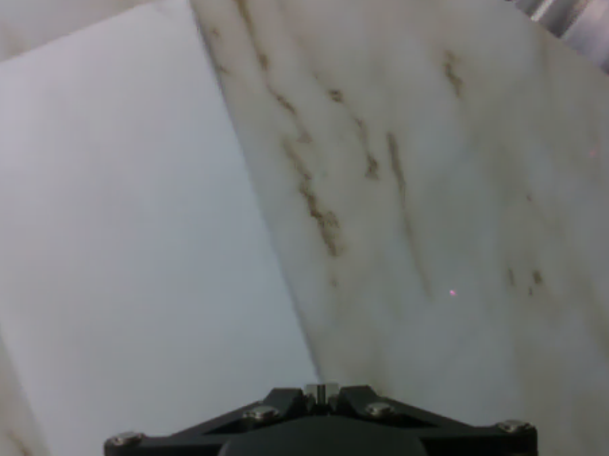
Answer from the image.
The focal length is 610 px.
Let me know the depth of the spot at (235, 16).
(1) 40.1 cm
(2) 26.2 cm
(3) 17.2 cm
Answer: 1
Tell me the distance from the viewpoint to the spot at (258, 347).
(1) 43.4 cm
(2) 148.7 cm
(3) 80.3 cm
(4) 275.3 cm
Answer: 1
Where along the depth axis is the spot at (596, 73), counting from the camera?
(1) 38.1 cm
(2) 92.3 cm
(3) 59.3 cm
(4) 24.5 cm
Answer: 1
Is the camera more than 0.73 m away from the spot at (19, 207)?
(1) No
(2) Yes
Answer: 1
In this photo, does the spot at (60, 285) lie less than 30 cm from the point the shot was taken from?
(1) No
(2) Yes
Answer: 1
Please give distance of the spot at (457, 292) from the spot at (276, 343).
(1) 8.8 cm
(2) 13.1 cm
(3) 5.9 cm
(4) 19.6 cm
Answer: 2
